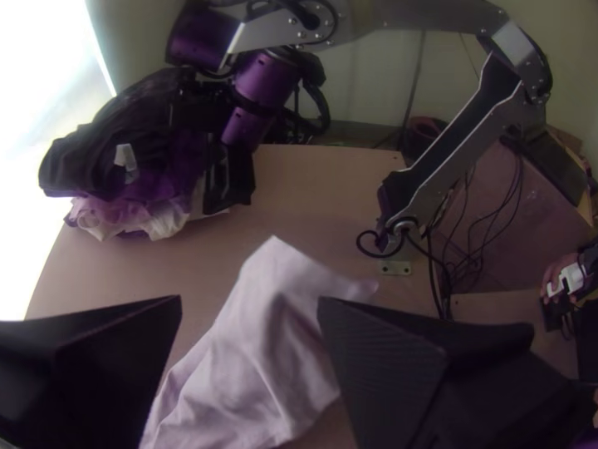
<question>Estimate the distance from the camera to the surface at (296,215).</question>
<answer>51.6 cm.</answer>
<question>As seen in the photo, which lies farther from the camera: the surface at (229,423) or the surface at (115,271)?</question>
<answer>The surface at (115,271).</answer>
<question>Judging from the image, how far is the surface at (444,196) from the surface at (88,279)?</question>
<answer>59.2 cm.</answer>
